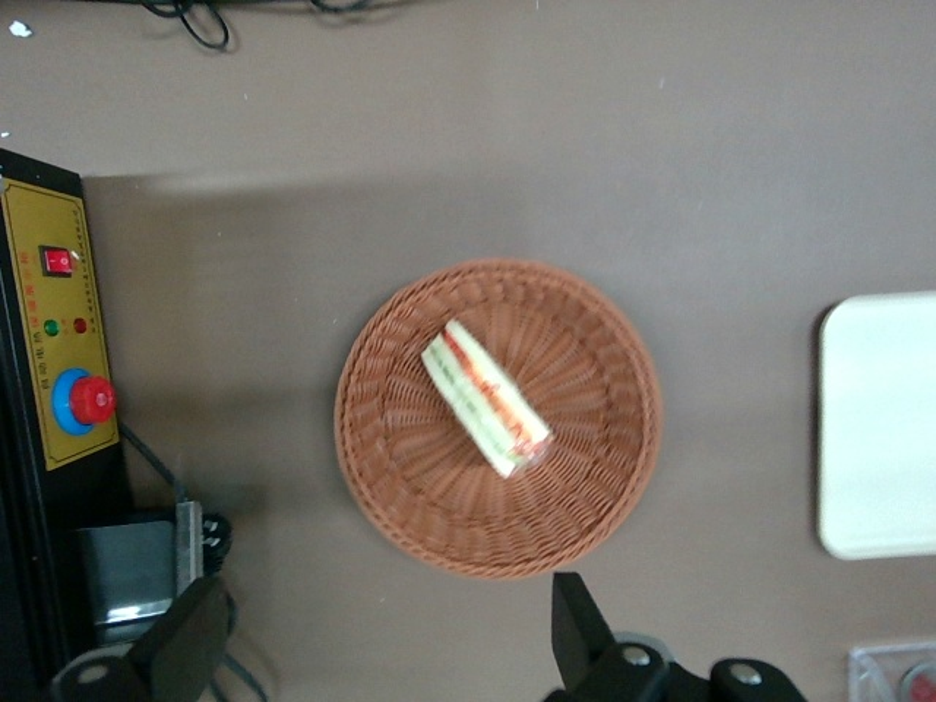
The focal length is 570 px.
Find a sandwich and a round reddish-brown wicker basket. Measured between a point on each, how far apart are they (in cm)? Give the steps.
Sandwich: pixel (487, 397), depth ≈ 47.7 cm
Round reddish-brown wicker basket: pixel (367, 473), depth ≈ 52.8 cm
Offset in the image plane ≈ 13.3 cm
Depth offset = 52.8 - 47.7 = 5.1 cm
Total distance = √(offset in the image plane² + depth offset²) = √(13.3² + 5.1²) = 14.2 cm
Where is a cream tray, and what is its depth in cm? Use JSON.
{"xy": [879, 439], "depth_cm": 57.4}
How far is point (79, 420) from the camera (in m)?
0.48
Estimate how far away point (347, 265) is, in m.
0.55
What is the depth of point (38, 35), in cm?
52.9
